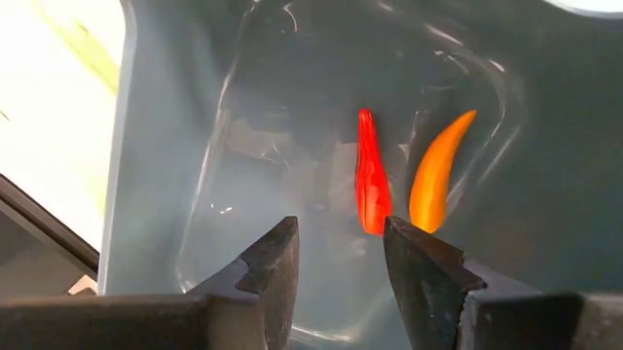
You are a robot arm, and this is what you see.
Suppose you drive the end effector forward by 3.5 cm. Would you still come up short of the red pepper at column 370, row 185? no
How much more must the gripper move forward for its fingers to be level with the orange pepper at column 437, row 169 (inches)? 1.0 in
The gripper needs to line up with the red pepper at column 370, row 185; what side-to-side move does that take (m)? 0.012 m to the right
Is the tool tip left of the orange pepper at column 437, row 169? yes
